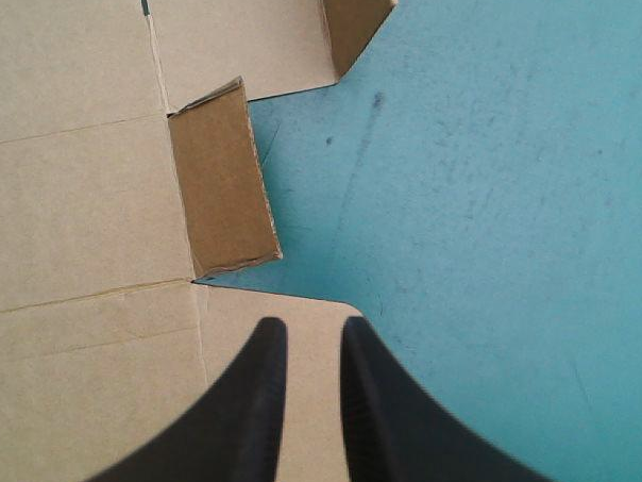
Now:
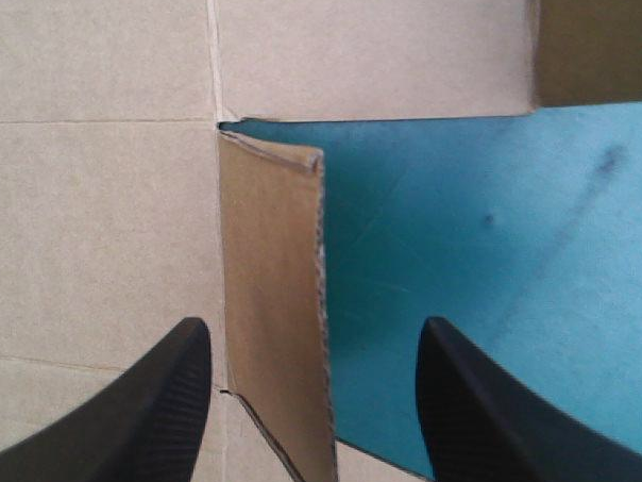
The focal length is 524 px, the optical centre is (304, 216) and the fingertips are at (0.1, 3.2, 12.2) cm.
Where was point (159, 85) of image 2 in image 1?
[126, 99]
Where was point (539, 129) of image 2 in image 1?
[342, 90]
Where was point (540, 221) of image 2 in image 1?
[353, 136]
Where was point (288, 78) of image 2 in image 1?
[206, 83]
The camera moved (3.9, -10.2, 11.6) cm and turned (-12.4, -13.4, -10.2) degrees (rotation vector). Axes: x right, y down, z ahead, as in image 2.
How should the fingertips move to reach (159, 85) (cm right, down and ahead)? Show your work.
In image 1: (126, 99)
Lens distortion: small
Without the rotation = (126, 99) rotated by (12.4, 13.4, 10.2) degrees = (280, -40)
Parallax in y = -40 - 85 = -125 px
Pixels from centre = -40 - 216 = -256 px
Depth = (focal length × move down - pixels from centre × move ahead) / parallax = (524 × (-10.2) - (-256) × 11.6) / (-125) = (-5344.8 - (-2969.6)) / (-125) = -2375.2 / (-125) = 19.0 cm
Right of the camera = (x - centre x) × depth / focal length = (159 - 304) × 19.0 / 524 = -5.3 cm
Down from the camera = (y - centre y) × depth / focal length = (85 - 216) × 19.0 / 524 = -4.8 cm
From the fingertips = (right, down, depth) - fingertips = (-5.3, -4.8, 19.0) - (0.1, 3.2, 12.2) = (-5.4, -8.0, 6.8) cm
Between the fingers? no
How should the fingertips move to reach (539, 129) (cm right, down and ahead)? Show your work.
In image 1: (342, 90)
Lens distortion: small
Without the rotation = (342, 90) rotated by (12.4, 13.4, 10.2) degrees = (515, -27)
Parallax in y = -27 - 129 = -156 px
Pixels from centre = -27 - 216 = -243 px
Depth = (focal length × move down - pixels from centre × move ahead) / parallax = (524 × (-10.2) - (-243) × 11.6) / (-156) = (-5344.8 - (-2818.8)) / (-156) = -2526 / (-156) = 16.2 cm
Right of the camera = (x - centre x) × depth / focal length = (539 - 304) × 16.2 / 524 = 7.3 cm
Down from the camera = (y - centre y) × depth / focal length = (129 - 216) × 16.2 / 524 = -2.7 cm
From the fingertips = (right, down, depth) - fingertips = (7.3, -2.7, 16.2) - (0.1, 3.2, 12.2) = (7.2, -5.9, 4.0) cm
Between the fingers? no
